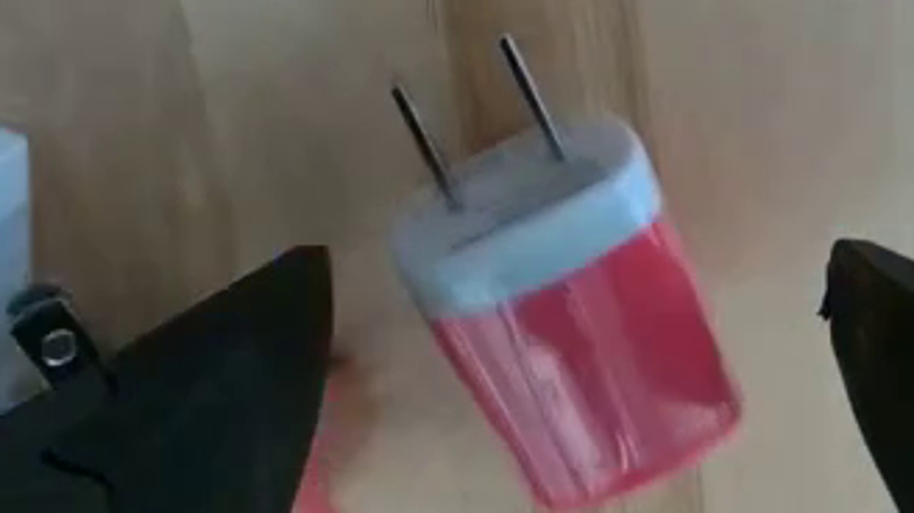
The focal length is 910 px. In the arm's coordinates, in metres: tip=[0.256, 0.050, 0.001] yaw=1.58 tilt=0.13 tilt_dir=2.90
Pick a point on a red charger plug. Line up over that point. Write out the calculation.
Red charger plug: at (539, 257)
Spot straight below the gripper: (604, 298)
Gap right in the picture ≈ -0.009 m
Gap up in the picture ≈ 0.011 m
Picture right, in the arm's axes = (cos(yaw), sin(yaw)) = (cos(1.58), sin(1.58)) = (-0.009, 1.000)
Picture up, in the arm's axes = (-sin(yaw), cos(yaw)) = (-1.000, -0.009)
Move = gap right * picture right + gap up * picture up = -0.009 * (-0.009, 1.000) + 0.011 * (-1.000, -0.009) = (-0.011, -0.009) m
New position = tip + move = (0.256, 0.050) + (-0.011, -0.009) = (0.245, 0.041) m
Distance to move = sqrt((-0.011)^2 + (-0.009)^2) = 0.014 m
Lined up before the move (within 0.02 m)? 0.014 < 0.02, so yes
